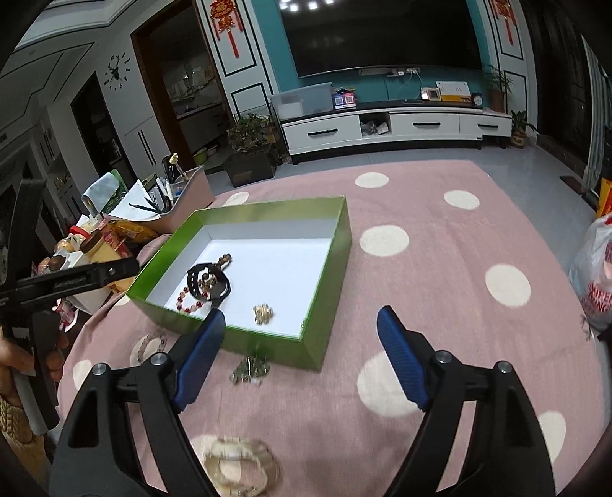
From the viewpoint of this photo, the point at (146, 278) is 29.8 centimetres away.
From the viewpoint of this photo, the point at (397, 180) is 44.9 centimetres away.
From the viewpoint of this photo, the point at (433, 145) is 157.9 centimetres away.
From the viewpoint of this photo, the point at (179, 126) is 228.7 centimetres away.
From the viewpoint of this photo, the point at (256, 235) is 39.4 centimetres away.
